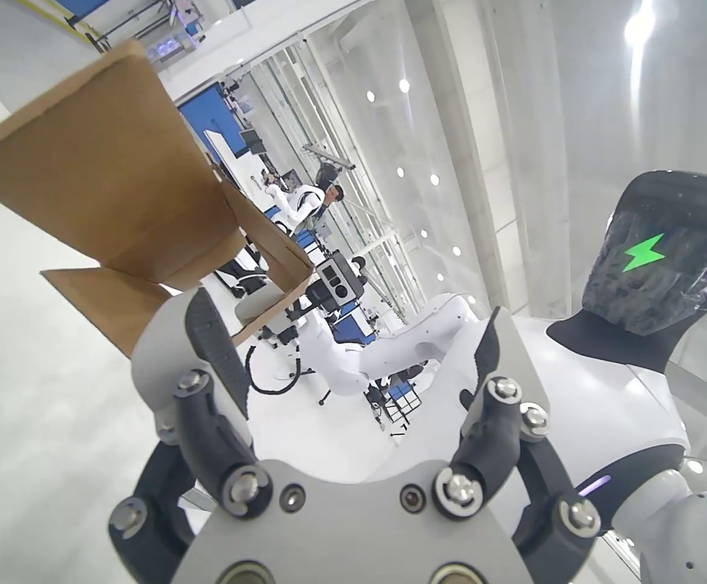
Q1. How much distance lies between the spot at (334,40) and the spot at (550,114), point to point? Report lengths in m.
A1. 4.17

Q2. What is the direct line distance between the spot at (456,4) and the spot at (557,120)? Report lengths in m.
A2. 2.12

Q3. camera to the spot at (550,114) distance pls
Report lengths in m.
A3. 3.89

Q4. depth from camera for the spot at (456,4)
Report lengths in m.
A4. 3.67

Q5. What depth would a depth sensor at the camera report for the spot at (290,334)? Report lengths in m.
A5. 0.36

